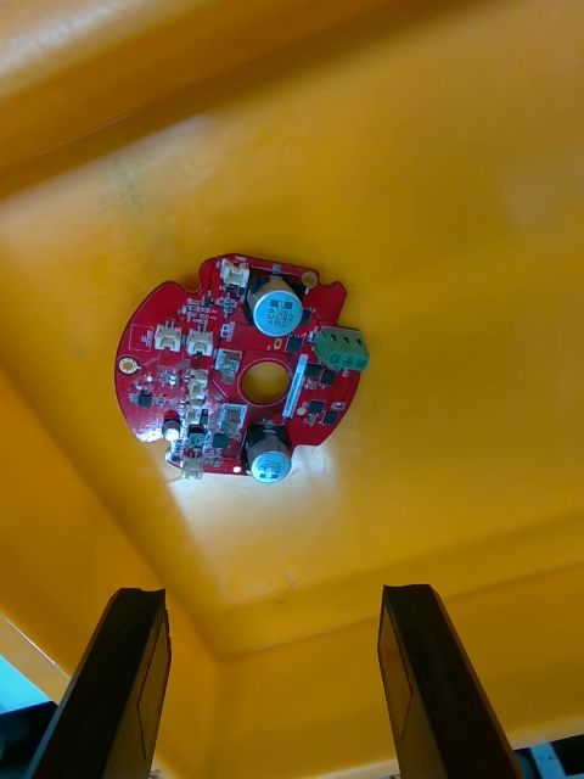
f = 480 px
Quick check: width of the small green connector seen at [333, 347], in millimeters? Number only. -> 20
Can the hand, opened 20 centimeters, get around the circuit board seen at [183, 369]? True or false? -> true
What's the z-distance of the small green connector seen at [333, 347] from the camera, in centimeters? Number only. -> 16.5
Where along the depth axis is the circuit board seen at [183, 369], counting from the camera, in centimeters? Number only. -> 16.9
